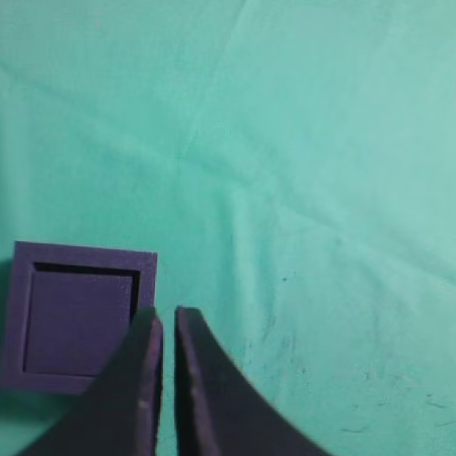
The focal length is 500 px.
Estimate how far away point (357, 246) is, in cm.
36.1
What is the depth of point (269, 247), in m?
0.358
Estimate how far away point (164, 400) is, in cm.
11.2
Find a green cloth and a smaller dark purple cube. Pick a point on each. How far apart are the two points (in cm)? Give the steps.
Green cloth: pixel (280, 134), depth ~ 36.8 cm
Smaller dark purple cube: pixel (75, 296), depth ~ 27.4 cm
Gap in the image plane ~ 16.8 cm
Depth gap = 36.8 - 27.4 = 9.4 cm
Distance = sqrt(gap in the image plane**2 + depth gap**2) = sqrt(16.8**2 + 9.4**2) = 19.3 cm
